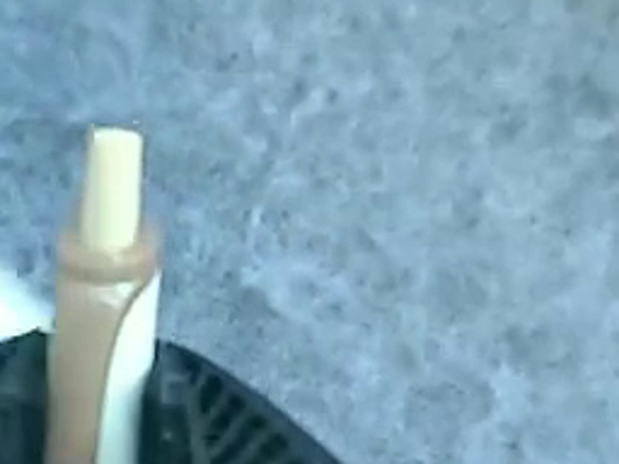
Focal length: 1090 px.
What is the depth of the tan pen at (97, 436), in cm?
12.2
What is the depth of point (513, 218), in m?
0.215
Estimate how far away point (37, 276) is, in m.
0.208
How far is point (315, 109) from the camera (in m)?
0.215
